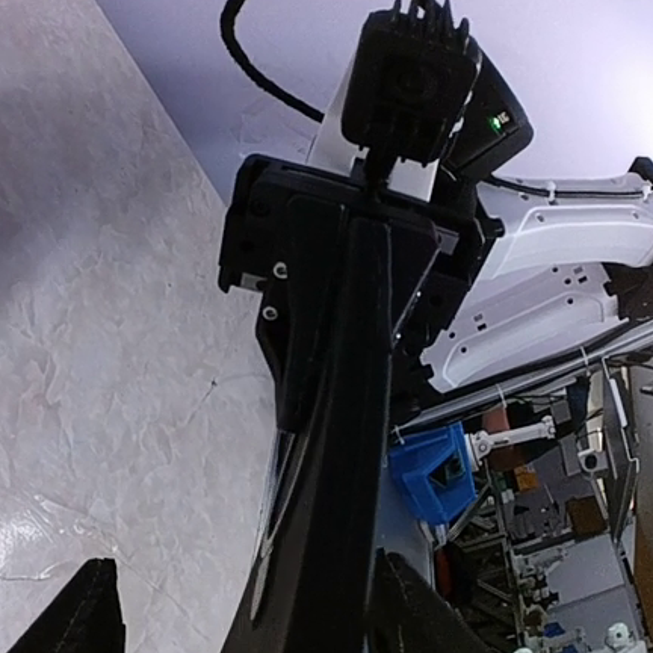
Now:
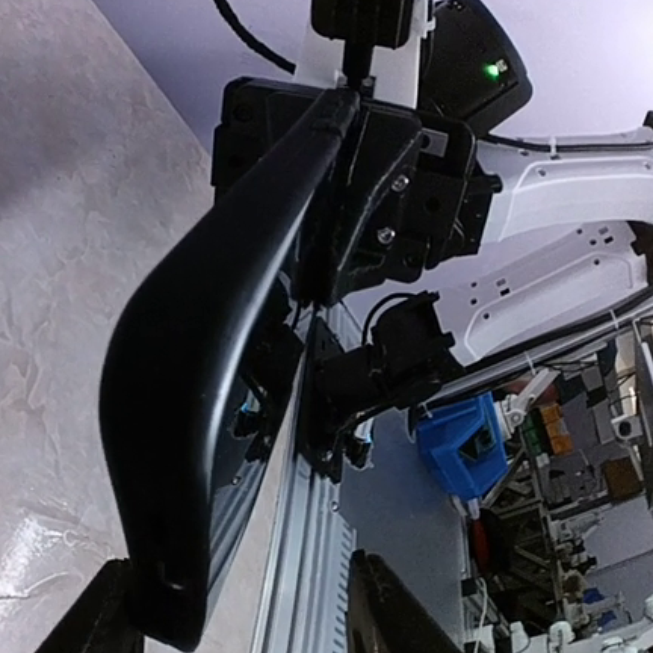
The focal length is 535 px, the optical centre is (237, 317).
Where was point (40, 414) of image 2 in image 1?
[56, 410]
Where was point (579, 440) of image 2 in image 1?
[545, 477]
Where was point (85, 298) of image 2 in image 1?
[98, 305]
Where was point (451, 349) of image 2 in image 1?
[430, 380]
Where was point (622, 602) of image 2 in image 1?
[583, 636]
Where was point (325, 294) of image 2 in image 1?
moved
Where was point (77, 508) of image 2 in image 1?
[86, 500]
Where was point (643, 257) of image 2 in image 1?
[614, 298]
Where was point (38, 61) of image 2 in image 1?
[61, 76]
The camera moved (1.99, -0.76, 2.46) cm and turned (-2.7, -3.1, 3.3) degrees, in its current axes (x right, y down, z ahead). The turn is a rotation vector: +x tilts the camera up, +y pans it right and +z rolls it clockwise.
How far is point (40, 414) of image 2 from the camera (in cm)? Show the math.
Same point in image 1: (56, 410)
Lens distortion: too large to triangulate
Depth ≈ 25.1 cm
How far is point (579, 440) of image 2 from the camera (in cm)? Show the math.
Same point in image 1: (545, 477)
Lens distortion: too large to triangulate
Depth ≈ 322.0 cm
